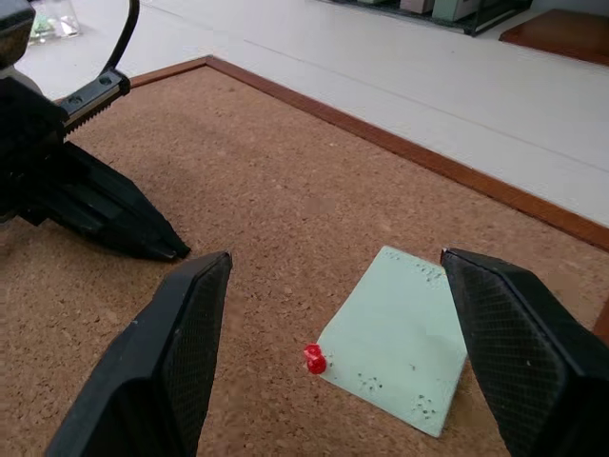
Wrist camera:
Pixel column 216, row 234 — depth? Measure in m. 0.190m
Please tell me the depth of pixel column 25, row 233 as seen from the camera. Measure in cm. 19.2cm
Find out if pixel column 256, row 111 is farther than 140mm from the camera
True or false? true
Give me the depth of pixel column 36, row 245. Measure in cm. 18.6cm
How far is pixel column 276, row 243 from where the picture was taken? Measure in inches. 7.3in
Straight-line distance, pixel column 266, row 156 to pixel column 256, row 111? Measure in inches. 2.6in
